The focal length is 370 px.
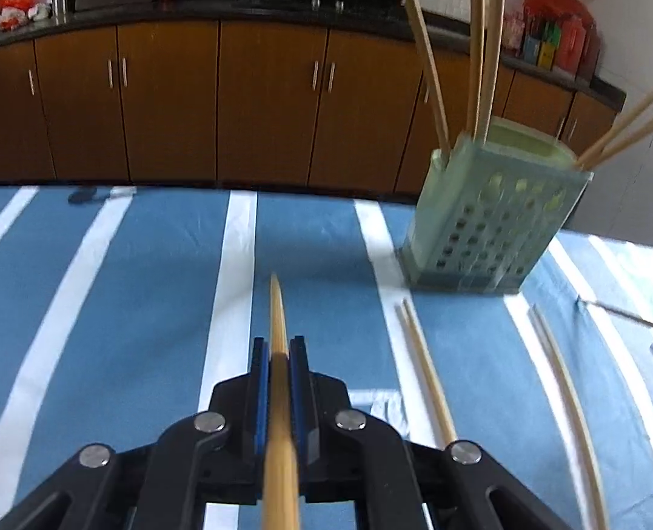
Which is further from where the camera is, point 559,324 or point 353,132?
point 353,132

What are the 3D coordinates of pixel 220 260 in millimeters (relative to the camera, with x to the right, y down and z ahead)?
(-89, -4, 305)

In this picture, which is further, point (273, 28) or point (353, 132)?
point (353, 132)

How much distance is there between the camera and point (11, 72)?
3.089 ft

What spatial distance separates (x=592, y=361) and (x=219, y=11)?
134.5 centimetres

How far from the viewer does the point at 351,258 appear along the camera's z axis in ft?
1.112

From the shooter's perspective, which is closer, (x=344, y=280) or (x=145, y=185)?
(x=344, y=280)

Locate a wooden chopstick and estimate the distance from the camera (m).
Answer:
(281, 469), 0.069 m

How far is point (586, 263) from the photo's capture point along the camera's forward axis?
0.423 metres

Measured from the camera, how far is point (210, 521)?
6.12 inches

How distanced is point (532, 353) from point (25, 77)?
1.738 metres

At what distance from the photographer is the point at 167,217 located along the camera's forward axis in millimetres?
336

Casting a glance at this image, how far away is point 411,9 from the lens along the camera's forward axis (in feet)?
0.533

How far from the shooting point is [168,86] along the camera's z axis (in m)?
1.165

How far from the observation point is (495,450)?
8.44 inches

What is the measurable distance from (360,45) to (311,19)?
19.6cm

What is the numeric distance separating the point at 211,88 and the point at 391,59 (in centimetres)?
67.2

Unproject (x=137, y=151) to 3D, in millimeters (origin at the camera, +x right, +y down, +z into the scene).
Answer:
(-757, -466, 1320)

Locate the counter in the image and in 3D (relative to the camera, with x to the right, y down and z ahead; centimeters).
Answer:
(98, 14), at (-88.1, -102.4, 103.4)
